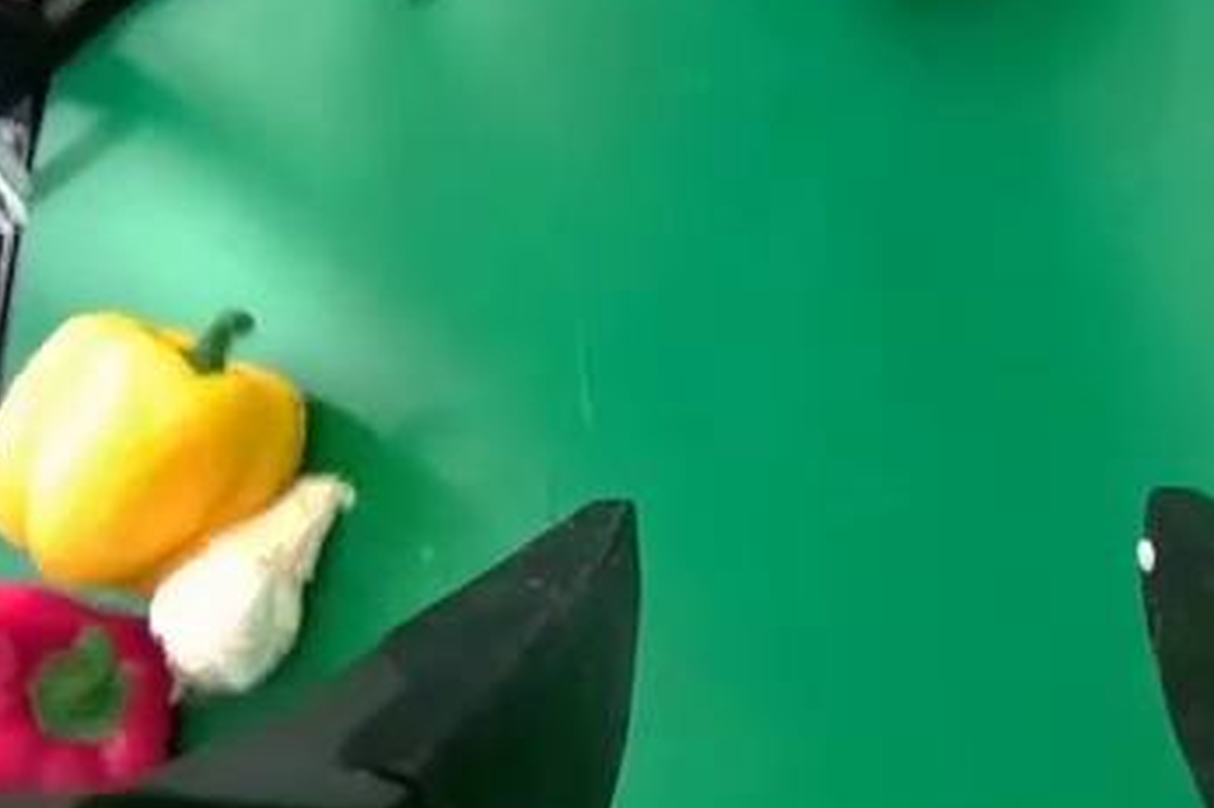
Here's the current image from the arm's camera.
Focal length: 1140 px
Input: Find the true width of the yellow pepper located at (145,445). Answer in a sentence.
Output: Width-wise, the yellow pepper located at (145,445) comes in at 7.9 cm.
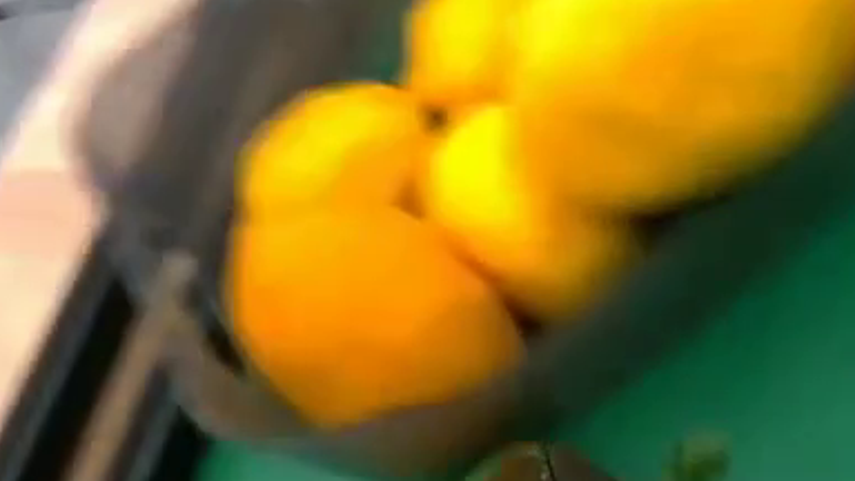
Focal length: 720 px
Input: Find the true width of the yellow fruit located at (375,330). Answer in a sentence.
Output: Width-wise, the yellow fruit located at (375,330) comes in at 5.6 cm.
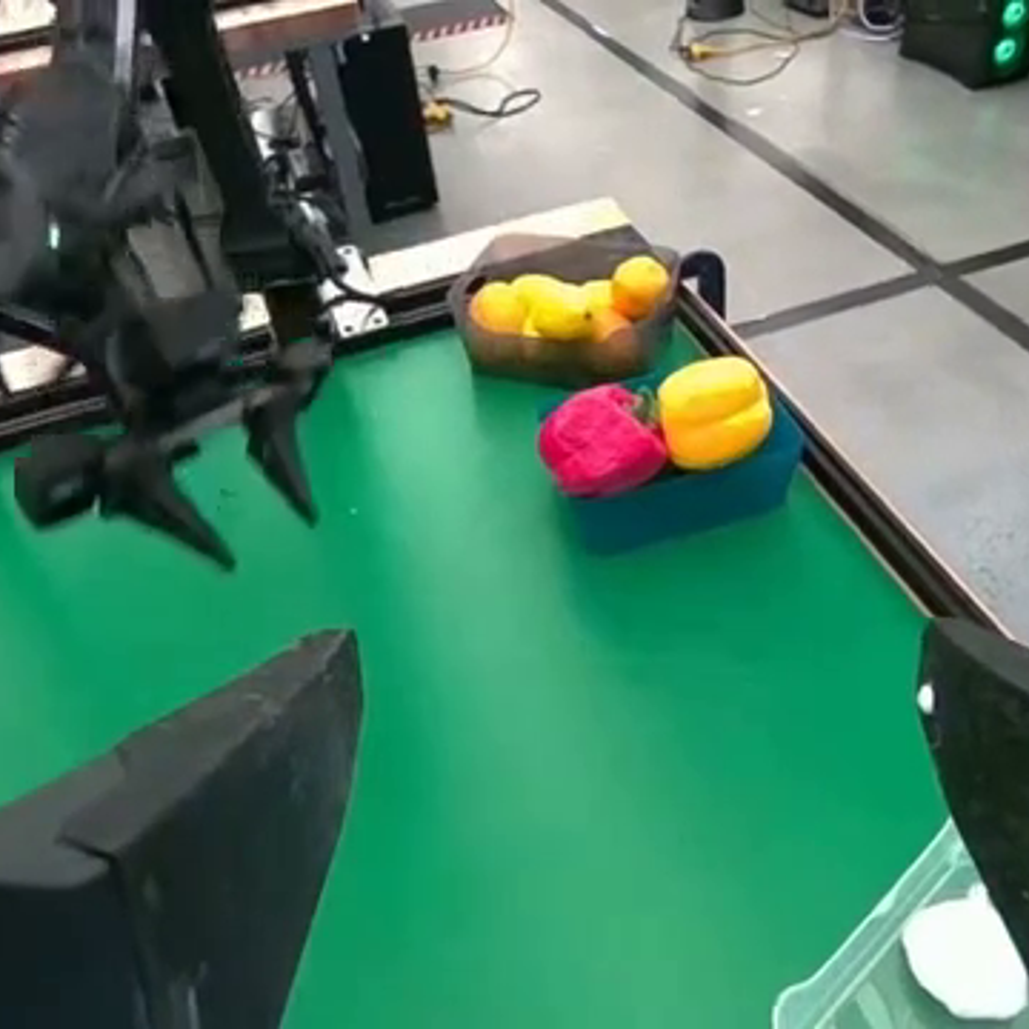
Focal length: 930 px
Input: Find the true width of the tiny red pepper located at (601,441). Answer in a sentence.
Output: Width-wise, the tiny red pepper located at (601,441) comes in at 8.0 cm.
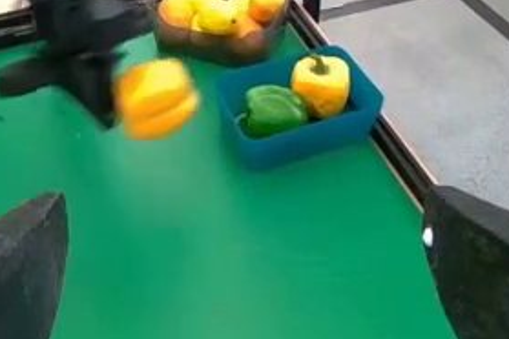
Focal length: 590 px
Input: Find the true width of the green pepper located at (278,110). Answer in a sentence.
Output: Width-wise, the green pepper located at (278,110) comes in at 7.5 cm.
